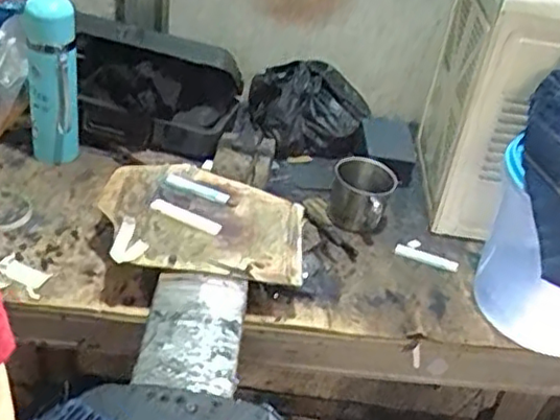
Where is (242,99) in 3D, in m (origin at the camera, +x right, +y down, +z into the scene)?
(-0.058, -0.172, 1.080)

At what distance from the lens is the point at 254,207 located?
82.1cm

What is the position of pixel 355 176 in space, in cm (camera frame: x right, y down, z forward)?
(9.7, -4.4, 89.0)

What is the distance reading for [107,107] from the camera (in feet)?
3.250

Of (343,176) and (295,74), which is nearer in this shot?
(343,176)

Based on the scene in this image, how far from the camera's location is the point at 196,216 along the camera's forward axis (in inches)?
31.30

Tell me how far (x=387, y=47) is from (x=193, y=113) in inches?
13.89

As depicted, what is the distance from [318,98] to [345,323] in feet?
1.288

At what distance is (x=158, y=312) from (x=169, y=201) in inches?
6.96

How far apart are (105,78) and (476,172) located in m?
0.530

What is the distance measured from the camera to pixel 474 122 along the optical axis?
83.9 centimetres

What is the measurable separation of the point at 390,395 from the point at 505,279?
0.719 metres

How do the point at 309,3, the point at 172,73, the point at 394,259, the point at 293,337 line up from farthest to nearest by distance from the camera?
the point at 309,3
the point at 172,73
the point at 394,259
the point at 293,337

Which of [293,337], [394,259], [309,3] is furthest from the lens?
[309,3]

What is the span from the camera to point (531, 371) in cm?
81.2

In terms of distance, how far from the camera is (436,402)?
62.85 inches

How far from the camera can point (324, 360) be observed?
31.93 inches

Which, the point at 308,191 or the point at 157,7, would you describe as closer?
the point at 308,191

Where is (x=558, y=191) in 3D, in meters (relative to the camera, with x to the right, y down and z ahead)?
(0.261, -0.017, 0.653)

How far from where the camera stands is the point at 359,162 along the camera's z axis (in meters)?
0.886

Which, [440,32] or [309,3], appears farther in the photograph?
[309,3]

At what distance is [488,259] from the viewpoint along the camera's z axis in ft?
2.892

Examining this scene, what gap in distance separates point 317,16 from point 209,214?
48.8 cm
